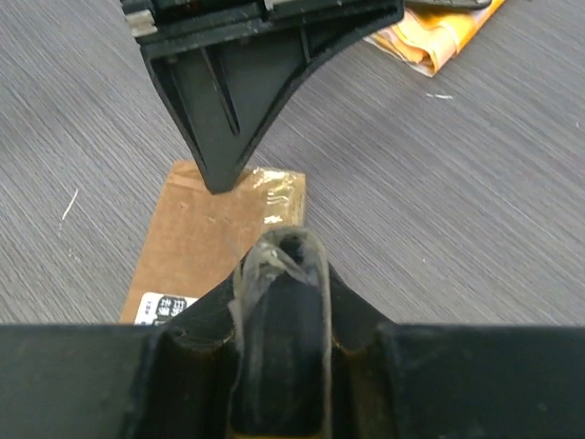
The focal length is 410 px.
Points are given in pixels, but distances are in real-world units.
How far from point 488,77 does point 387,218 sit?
0.555 feet

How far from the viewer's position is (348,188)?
29.4cm

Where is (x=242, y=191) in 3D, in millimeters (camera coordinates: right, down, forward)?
(-25, -14, 206)

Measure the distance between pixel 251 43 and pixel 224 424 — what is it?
0.459ft

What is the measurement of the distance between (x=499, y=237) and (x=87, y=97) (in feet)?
1.07

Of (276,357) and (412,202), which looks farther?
(412,202)

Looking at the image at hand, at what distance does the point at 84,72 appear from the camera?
13.08 inches

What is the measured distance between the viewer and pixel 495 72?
349 mm

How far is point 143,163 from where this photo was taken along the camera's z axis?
0.974ft

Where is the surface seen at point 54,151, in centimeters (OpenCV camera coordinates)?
(-17.4, -5.0, 29.9)

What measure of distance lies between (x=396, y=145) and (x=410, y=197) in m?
0.04

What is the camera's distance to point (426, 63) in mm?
344

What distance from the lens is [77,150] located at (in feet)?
0.98

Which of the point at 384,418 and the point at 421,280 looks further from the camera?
the point at 421,280

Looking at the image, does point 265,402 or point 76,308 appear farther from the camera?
point 76,308

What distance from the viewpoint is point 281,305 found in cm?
7.5

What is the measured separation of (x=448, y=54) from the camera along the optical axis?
33.8 cm

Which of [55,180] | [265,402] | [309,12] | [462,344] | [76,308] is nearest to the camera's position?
[462,344]

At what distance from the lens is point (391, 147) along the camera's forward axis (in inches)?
12.24

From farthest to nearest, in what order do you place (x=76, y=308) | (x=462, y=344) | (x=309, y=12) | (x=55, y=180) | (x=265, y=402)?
(x=55, y=180)
(x=76, y=308)
(x=309, y=12)
(x=265, y=402)
(x=462, y=344)

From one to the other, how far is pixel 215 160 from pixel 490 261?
0.20m

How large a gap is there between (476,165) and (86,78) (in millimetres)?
314

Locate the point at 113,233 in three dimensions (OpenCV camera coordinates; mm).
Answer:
(-119, 9, 273)
